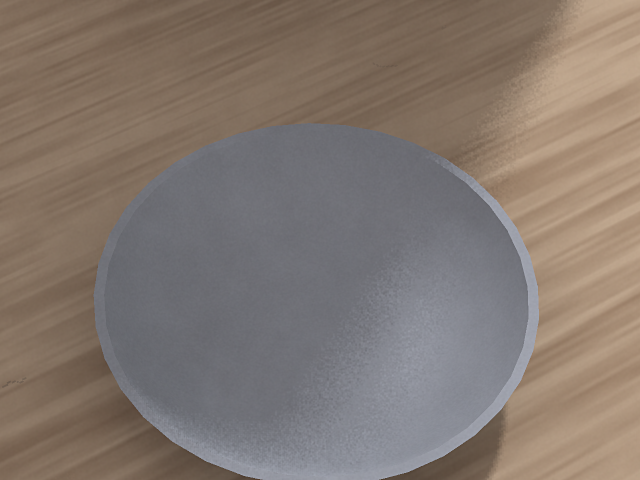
At what distance from the camera does pixel 67,446 appear (meters)? Approx. 0.495 metres.
What's the camera's distance to the bowl at 316,304 (meters)? Approx. 0.523 metres.
the depth at pixel 378,470 (meters)? Approx. 0.465 metres.
So how far away from us is pixel 295,341 in this picture (meters)? Approx. 0.514 metres.
